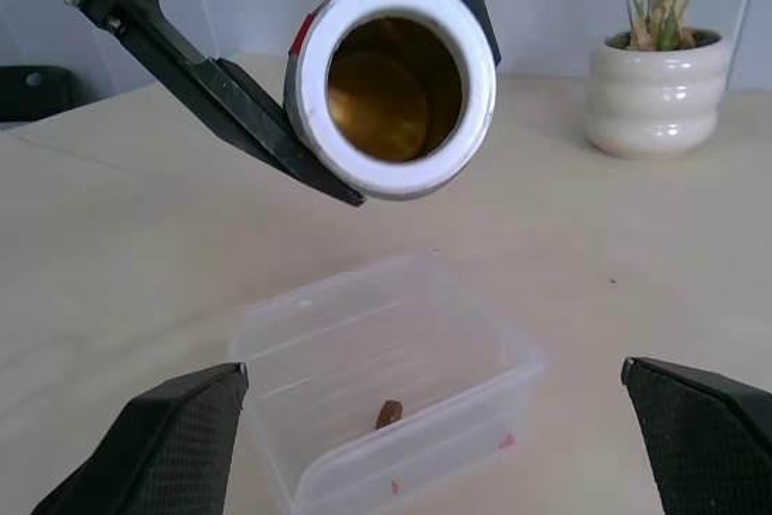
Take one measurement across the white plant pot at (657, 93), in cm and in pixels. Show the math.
Physical size: about 9.7 cm
Edge pixels: (587, 93), (723, 93)
Size in the image = 723 - 587 = 136 px
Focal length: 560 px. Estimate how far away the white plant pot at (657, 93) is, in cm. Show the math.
Distance from the camera = focal length * physical size / size in the image = 560 * 9.7 / 136 = 39.9 cm
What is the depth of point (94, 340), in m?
0.32
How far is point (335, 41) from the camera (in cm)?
12.8
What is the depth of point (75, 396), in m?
0.28
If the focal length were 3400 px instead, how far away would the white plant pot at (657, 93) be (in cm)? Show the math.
Distance from the camera = focal length * physical size / size in the image = 3400 * 9.7 / 136 = 242.5 cm
